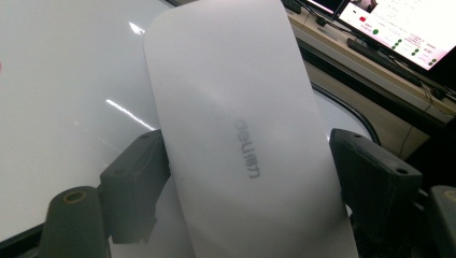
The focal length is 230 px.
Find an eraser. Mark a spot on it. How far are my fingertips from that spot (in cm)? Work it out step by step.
Where the fingertips would meet: at (246, 142), depth ≈ 11.2 cm
Eraser: at (231, 108), depth ≈ 8.0 cm
Ahead = object depth − fingertip depth = 8.0 − 11.2 = -3.2 cm
Right of the fingertips ≈ -0.7 cm
Down from the fingertips ≈ -1.4 cm
Total distance = √(ahead² + right² + down²) = √((-3.2)² + (-0.7)² + (-1.4)²) = 3.6 cm
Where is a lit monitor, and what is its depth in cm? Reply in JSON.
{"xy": [397, 32], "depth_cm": 125.3}
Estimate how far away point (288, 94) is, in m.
0.08
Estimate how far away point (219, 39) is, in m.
0.09
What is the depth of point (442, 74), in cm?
128.9
